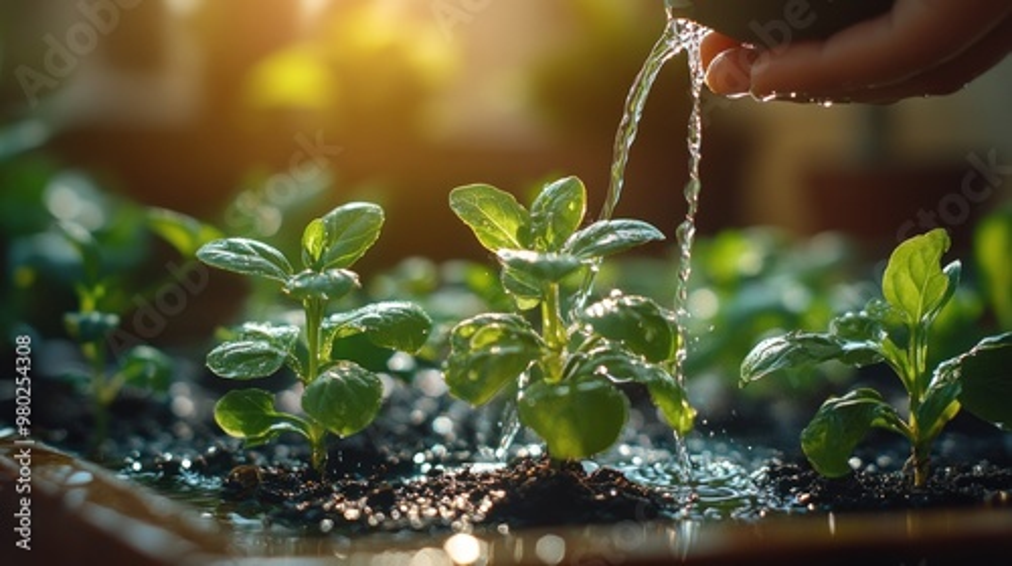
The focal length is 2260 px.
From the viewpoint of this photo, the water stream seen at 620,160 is 0.876 m away.
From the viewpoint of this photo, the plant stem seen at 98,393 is 0.987 m away.
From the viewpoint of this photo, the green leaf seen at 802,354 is 0.786 m away.
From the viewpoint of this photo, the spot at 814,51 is 0.767 m away.
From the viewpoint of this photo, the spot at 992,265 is 1.187 m away.
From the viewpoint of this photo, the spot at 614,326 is 0.742 m away.
